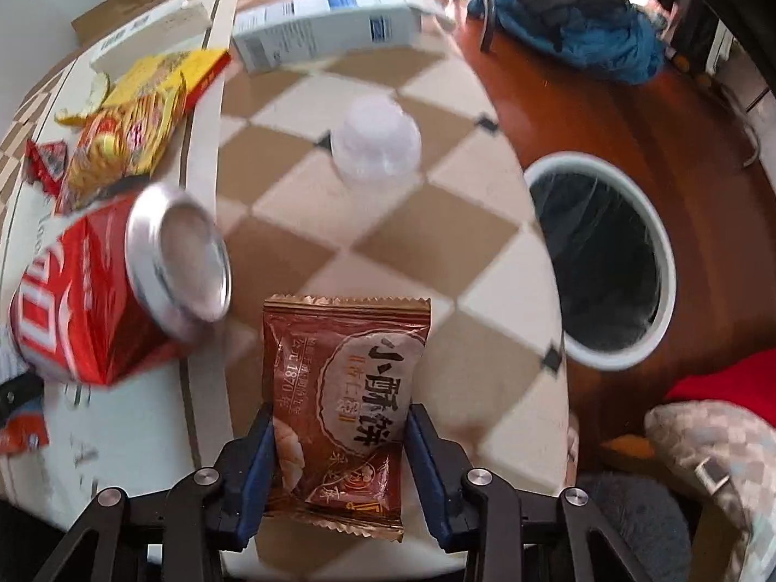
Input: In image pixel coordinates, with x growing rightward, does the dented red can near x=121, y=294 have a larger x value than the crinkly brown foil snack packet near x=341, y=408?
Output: no
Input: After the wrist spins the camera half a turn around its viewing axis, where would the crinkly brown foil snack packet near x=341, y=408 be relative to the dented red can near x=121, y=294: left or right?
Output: left
